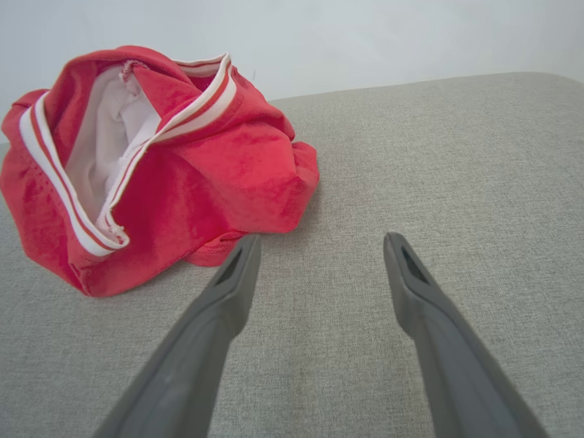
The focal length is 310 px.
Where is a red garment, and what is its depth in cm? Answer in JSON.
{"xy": [154, 166], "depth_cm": 18.3}
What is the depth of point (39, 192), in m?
0.18
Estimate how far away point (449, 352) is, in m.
0.07
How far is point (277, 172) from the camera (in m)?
0.18
